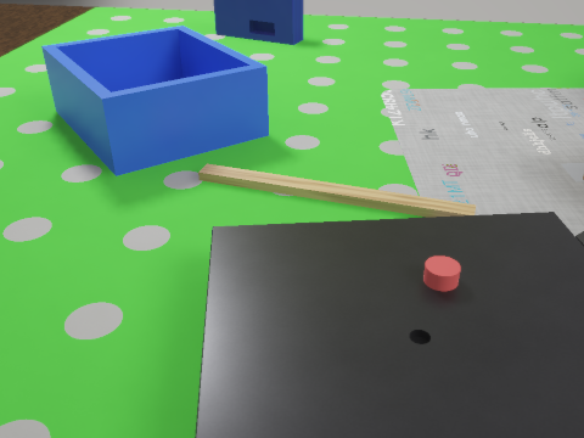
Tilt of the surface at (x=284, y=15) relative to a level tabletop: 90°
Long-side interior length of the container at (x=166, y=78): 4.1 inches
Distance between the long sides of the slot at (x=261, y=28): 0.5 inches
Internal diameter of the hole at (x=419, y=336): 0.3 inches
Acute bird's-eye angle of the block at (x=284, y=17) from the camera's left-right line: 26°
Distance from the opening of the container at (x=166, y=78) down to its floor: 1.5 inches
